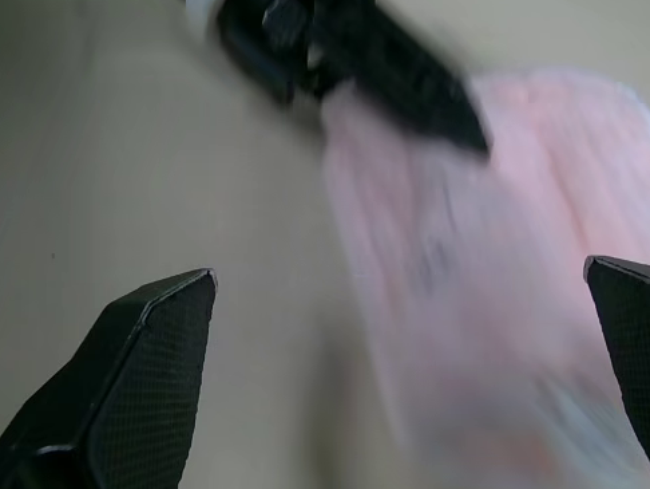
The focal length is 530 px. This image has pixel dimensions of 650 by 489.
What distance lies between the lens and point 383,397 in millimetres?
160

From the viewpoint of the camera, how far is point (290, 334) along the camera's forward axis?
0.559ft

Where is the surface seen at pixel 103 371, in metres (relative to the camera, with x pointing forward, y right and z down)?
(0.064, -0.026, 0.015)

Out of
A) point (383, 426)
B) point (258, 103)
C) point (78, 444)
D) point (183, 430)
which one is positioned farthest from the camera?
point (258, 103)

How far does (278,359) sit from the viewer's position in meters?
0.164

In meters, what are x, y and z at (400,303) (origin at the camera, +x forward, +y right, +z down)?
(0.178, 0.026, 0.020)

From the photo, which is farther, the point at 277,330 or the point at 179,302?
the point at 277,330

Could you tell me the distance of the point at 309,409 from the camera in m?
0.156

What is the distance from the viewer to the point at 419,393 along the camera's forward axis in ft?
0.530

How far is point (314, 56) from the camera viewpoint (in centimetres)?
20.7

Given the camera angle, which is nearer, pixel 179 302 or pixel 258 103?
pixel 179 302

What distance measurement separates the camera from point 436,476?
0.147 meters

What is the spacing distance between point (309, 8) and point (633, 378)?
164 mm

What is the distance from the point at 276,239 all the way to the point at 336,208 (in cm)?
2.6

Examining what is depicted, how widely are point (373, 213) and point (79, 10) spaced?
0.180m

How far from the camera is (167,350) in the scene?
0.256 ft

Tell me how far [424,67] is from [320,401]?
124 mm

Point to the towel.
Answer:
(570,267)
